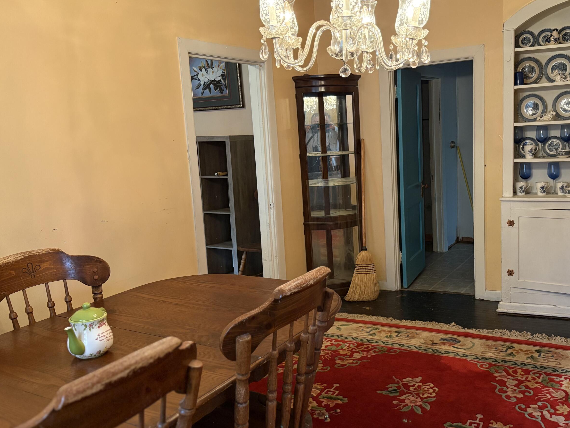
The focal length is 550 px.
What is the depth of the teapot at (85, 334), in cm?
184.9
